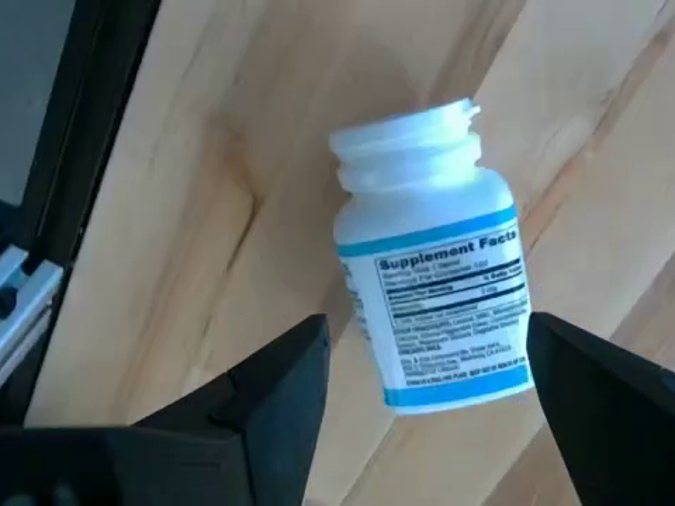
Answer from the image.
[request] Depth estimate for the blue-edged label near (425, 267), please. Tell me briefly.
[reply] Measured from the camera, the blue-edged label near (425, 267) is 0.118 m away.
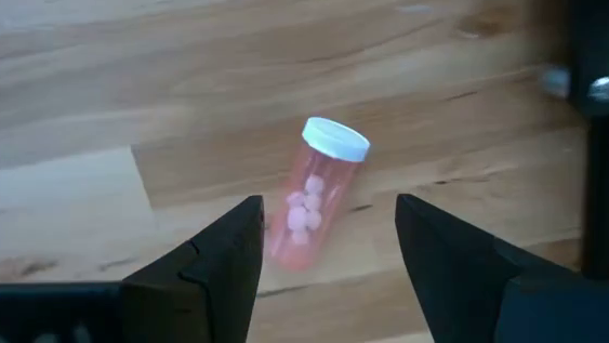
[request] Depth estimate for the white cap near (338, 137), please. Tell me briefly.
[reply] Measured from the camera, the white cap near (338, 137) is 0.154 m away.
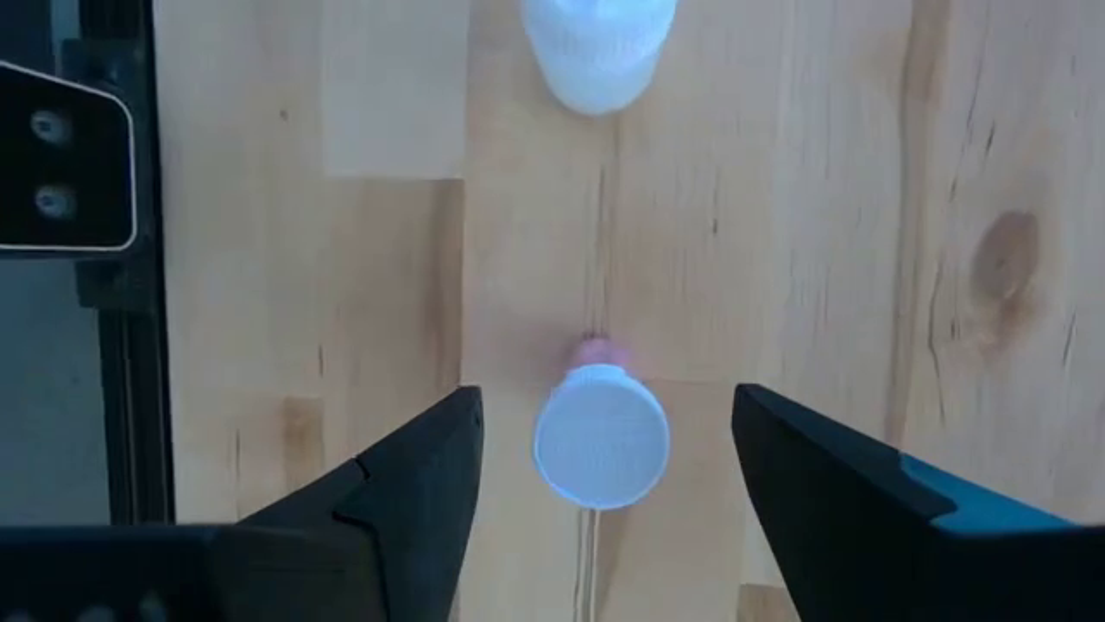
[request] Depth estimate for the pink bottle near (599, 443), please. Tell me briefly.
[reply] Measured from the camera, the pink bottle near (599, 443) is 0.106 m away.
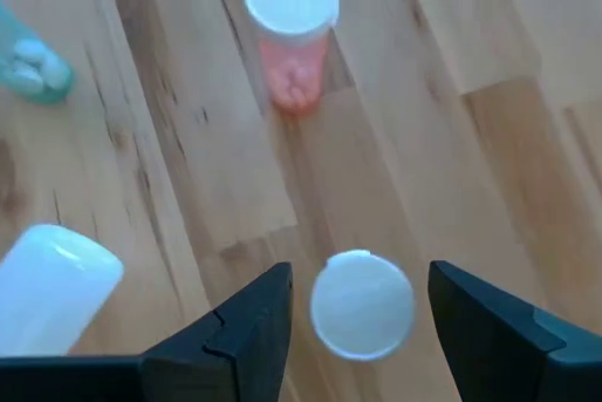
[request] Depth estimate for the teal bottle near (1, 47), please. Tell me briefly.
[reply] Measured from the camera, the teal bottle near (1, 47) is 0.128 m away.
